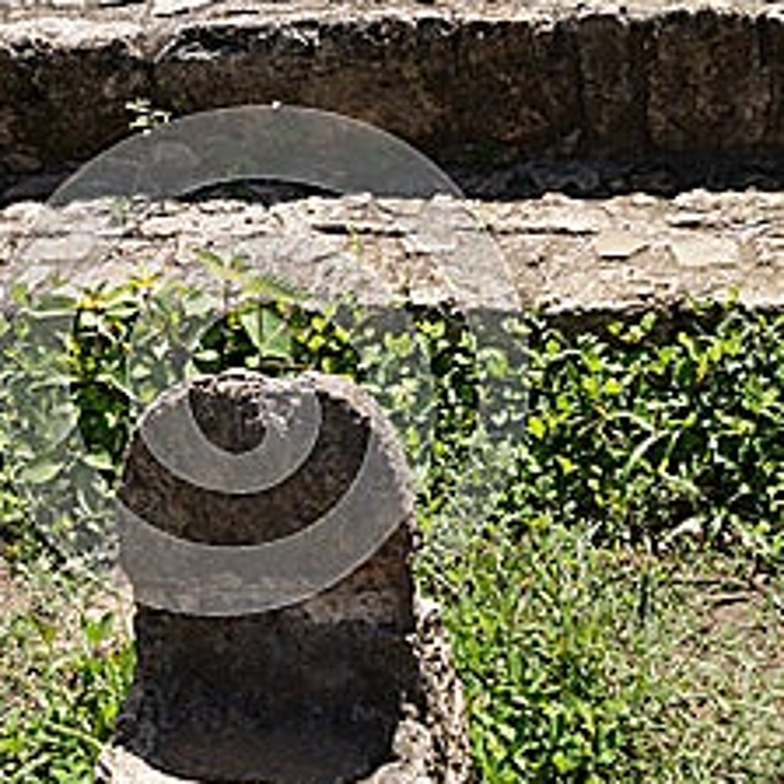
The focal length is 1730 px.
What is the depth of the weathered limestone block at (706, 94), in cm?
389.0
